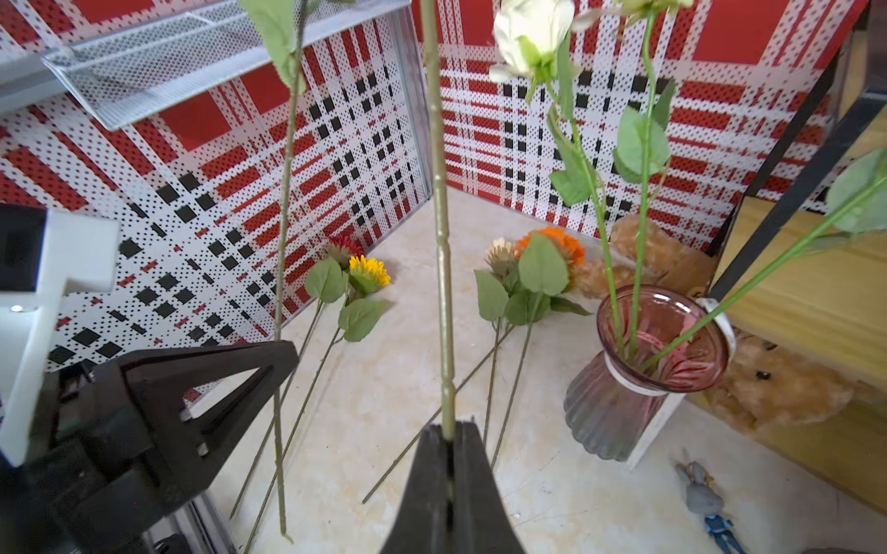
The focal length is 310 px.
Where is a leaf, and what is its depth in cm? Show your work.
Pixel: (491, 291)
Edges: (490, 274), (495, 319)
Size in the image = √((495 - 490)² + (319 - 274)²) = 45 px
Physical size ≈ 7.4 cm
Depth = focal length · physical size / size in the image = 310 · 7.4 / 45 = 51.0 cm
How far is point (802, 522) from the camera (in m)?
0.34
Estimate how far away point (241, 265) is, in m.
0.56
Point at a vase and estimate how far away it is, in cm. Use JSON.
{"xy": [617, 395], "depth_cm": 30.9}
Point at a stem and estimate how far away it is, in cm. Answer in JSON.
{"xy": [651, 74], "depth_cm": 26.5}
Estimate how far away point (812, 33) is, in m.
0.33
